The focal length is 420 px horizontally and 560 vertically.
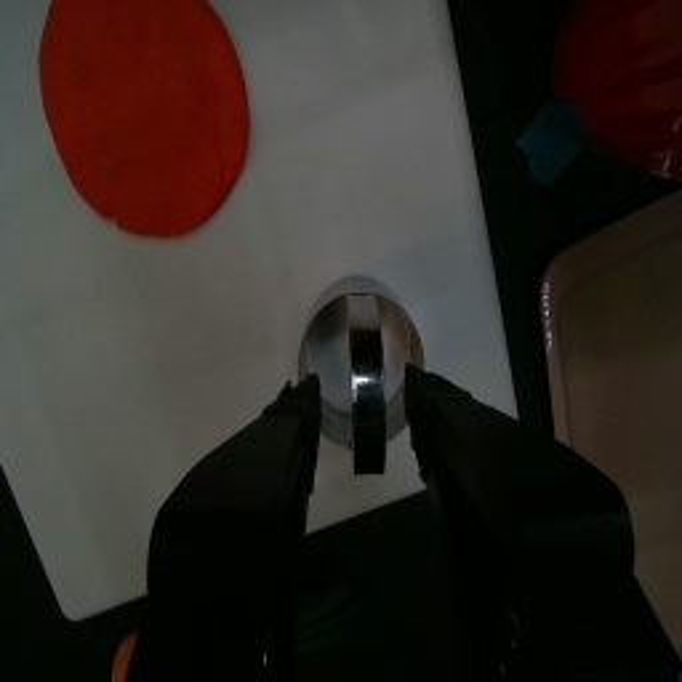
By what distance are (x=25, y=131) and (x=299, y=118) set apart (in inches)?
5.00

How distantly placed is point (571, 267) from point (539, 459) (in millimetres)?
138

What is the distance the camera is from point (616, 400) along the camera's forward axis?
21.0 cm

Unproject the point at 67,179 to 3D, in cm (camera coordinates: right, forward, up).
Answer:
(-12.9, 19.5, 5.7)

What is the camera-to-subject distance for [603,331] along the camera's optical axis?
20.3 cm

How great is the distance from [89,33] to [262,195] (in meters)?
0.09

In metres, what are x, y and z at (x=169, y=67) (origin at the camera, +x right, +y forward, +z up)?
(-0.076, 0.183, 0.091)

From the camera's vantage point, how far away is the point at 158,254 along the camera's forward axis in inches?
7.97

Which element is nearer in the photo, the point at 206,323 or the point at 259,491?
the point at 259,491

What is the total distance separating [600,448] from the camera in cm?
21.5

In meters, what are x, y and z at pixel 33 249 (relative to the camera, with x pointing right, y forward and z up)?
(-0.150, 0.201, 0.034)

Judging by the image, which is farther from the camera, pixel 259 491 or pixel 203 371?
pixel 203 371

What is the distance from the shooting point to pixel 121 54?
0.599 ft

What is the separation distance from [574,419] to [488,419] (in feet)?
0.46

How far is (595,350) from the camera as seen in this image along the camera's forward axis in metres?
0.20

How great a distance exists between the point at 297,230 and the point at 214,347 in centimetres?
6.1

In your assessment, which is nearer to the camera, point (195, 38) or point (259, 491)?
point (259, 491)

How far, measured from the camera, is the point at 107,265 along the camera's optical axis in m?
0.20

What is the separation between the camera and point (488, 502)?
3.24 inches

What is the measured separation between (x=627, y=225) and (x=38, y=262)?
0.28 m

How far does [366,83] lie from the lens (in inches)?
7.43
